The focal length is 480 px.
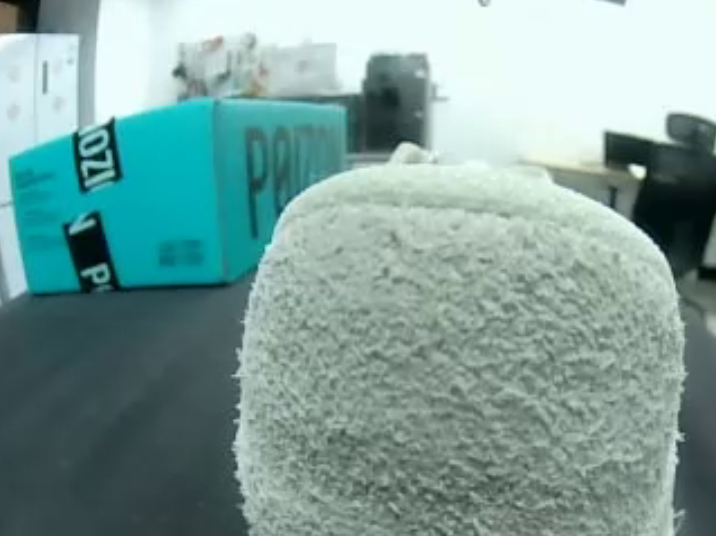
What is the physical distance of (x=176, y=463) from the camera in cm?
17.8

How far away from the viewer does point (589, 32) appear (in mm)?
2595

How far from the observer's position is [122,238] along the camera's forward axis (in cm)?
40.2

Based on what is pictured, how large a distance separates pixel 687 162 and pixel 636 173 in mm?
548

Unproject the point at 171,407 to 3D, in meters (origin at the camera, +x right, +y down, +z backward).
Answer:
(-0.097, 0.064, -0.221)

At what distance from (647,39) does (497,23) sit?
1009 millimetres

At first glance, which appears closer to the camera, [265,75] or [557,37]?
[557,37]

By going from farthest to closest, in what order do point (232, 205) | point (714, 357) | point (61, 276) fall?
point (61, 276) → point (232, 205) → point (714, 357)

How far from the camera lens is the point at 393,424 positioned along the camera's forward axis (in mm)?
50

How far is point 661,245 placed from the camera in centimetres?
192.1

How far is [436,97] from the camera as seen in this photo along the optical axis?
2.91 meters

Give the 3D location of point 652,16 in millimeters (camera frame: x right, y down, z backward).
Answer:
(1798, -1866, -2462)

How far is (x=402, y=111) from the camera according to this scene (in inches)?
104.89

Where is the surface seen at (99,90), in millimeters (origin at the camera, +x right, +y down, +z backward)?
(-1927, -1388, -2957)

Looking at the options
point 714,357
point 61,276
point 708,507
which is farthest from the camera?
point 61,276

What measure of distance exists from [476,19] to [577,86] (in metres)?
0.78

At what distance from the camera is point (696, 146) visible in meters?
1.71

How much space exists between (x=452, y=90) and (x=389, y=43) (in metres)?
0.53

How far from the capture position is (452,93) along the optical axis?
288.3 centimetres

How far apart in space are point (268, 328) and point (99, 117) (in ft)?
12.17

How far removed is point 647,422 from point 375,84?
111.52 inches

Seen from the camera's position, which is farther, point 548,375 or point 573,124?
point 573,124

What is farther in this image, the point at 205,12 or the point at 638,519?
the point at 205,12
